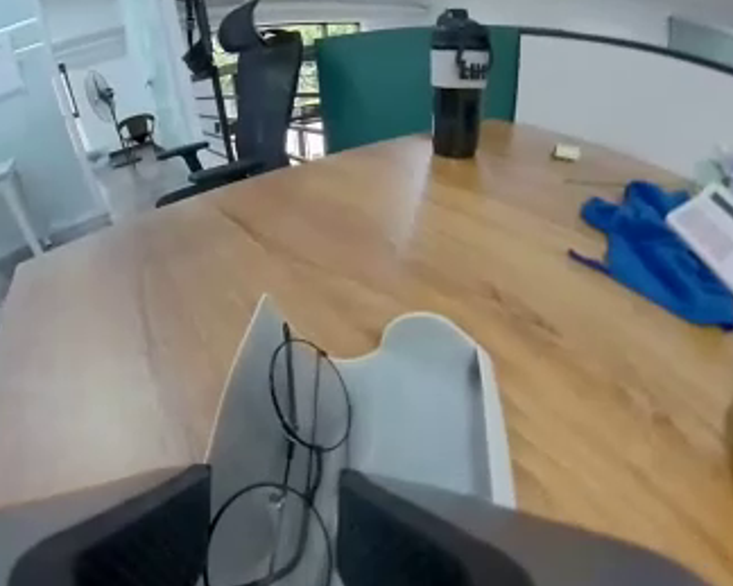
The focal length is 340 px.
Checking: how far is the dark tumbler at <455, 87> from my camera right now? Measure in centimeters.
44.9 centimeters.

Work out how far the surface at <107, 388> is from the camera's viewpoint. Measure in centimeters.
16.2 centimeters.

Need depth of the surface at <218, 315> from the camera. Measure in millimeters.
222 millimeters.

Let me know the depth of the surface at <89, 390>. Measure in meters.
0.158 meters.

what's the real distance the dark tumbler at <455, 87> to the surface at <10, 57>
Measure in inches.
123.0 inches.

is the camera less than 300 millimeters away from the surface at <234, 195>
No.

